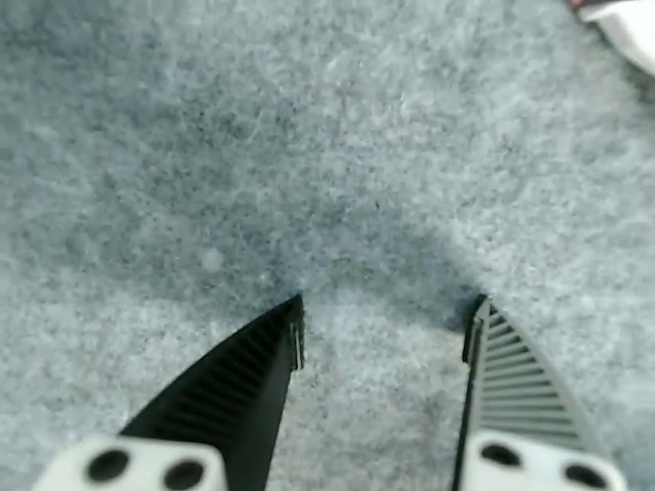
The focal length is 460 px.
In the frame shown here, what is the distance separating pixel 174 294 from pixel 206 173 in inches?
1.28

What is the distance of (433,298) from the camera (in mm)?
116

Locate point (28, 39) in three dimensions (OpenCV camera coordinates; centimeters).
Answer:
(-6.3, -4.4, 9.7)

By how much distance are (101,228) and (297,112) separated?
0.055 metres

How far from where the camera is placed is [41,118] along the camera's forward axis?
0.103 meters

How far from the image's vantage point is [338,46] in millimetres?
97

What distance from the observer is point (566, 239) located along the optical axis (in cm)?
11.0

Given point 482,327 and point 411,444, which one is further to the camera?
point 411,444

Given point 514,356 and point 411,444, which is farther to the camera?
point 411,444

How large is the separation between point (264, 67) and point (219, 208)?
3.3 centimetres

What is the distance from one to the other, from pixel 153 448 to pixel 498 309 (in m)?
0.080

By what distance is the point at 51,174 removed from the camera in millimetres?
107

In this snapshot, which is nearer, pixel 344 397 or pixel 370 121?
pixel 370 121

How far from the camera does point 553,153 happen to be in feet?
0.340

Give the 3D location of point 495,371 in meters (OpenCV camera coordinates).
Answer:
(0.034, 0.025, 0.093)

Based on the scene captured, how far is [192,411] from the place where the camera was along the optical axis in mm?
87

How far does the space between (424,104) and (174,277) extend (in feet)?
0.236

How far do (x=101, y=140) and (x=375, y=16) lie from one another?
6.5 centimetres

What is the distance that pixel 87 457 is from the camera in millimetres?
71

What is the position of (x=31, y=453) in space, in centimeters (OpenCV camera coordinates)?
(-8.7, 6.1, 13.6)

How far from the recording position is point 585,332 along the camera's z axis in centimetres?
11.9
